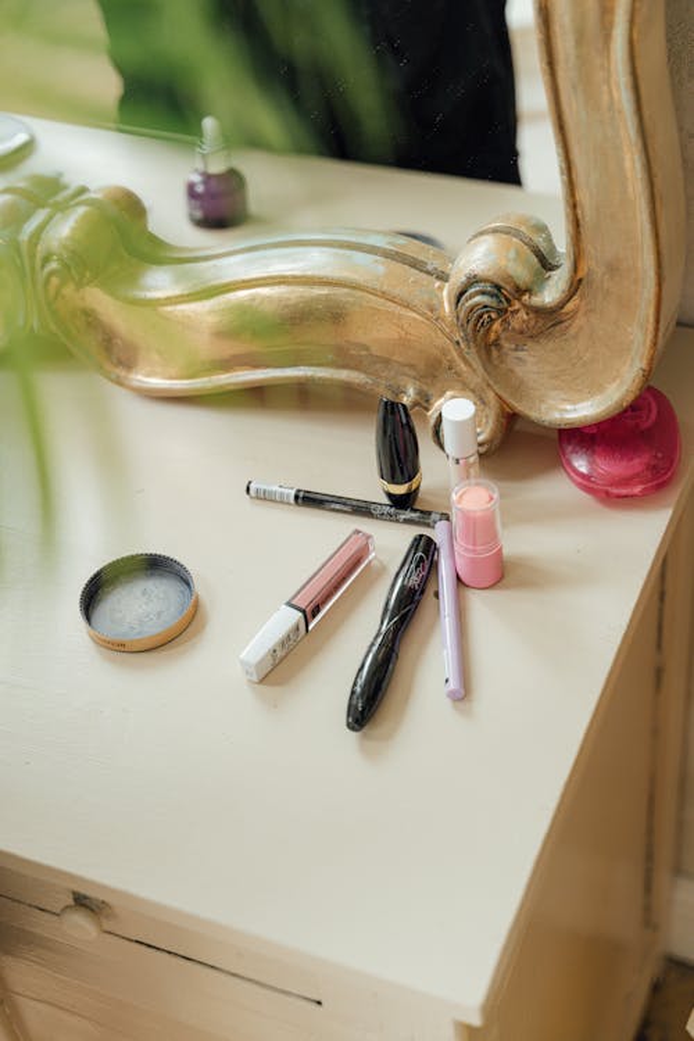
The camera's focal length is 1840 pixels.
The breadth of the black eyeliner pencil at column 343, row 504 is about 0.009 meters.
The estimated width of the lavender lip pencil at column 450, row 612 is 0.009 meters.
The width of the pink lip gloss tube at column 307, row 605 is 0.017 meters.
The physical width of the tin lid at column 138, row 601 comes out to 0.058 meters.
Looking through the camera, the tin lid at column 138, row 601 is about 0.933 meters away.
